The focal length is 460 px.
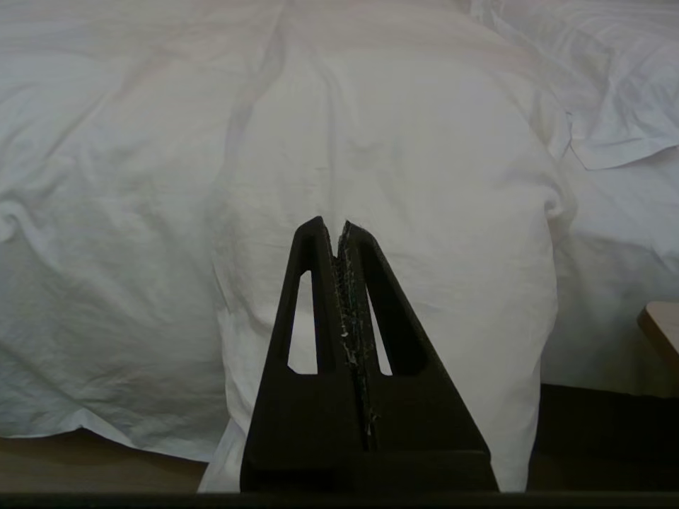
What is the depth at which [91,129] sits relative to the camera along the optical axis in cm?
47.4

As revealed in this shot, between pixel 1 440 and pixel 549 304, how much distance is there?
0.874m

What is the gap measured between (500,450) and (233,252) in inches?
11.76

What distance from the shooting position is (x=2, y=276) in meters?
0.461

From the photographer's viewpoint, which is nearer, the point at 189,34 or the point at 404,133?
the point at 404,133

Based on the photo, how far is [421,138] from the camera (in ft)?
1.460

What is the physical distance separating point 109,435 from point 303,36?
1.895ft

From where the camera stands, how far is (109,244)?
457 mm

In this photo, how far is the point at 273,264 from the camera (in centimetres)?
41.3

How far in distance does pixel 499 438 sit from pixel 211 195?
34.9 cm

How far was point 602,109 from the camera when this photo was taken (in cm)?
58.1

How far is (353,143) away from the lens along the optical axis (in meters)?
0.438

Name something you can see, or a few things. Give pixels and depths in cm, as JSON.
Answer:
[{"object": "floor", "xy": [38, 471], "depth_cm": 70.7}]

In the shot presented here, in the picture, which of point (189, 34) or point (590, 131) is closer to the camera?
point (590, 131)

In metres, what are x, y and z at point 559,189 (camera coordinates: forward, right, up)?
(0.441, 0.203, 0.060)

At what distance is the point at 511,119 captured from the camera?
0.444 metres

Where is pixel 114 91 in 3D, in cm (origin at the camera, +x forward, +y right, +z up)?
(51.7, -26.5, 19.2)

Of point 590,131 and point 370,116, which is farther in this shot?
point 590,131
